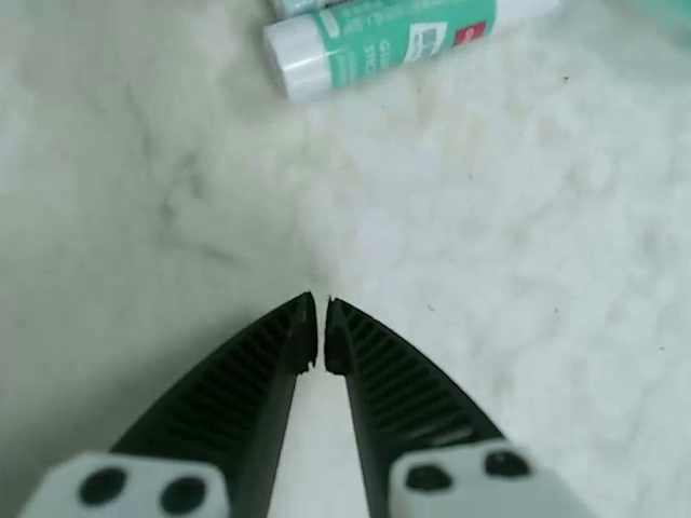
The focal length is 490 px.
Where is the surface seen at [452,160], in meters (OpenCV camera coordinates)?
(0.031, -0.031, 0.154)

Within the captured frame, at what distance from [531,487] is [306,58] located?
0.357 feet

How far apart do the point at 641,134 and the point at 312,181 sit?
10.9 cm

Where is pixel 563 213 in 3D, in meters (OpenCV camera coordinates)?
(0.066, -0.015, 0.155)

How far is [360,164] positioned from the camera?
152mm

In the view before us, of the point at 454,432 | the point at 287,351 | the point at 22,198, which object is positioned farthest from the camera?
the point at 22,198

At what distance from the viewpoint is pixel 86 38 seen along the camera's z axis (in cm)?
14.7

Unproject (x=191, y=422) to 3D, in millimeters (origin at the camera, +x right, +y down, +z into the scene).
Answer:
(-31, 31, 93)

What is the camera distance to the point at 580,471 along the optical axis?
0.151m

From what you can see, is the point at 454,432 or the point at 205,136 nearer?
the point at 454,432

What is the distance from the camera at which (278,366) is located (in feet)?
0.360

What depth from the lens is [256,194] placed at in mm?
148

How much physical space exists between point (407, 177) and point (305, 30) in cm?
5.2

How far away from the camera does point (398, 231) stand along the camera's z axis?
151mm

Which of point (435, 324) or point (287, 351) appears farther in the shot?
point (435, 324)

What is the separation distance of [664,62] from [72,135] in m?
0.190

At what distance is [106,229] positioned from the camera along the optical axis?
0.467ft

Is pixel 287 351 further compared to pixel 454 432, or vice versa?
pixel 287 351

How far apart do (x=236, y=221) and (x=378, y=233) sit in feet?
0.141

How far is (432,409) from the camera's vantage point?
3.78 inches

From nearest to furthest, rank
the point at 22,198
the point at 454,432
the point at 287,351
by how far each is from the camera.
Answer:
1. the point at 454,432
2. the point at 287,351
3. the point at 22,198

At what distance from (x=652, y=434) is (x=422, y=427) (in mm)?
104

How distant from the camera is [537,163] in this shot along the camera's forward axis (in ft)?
0.512
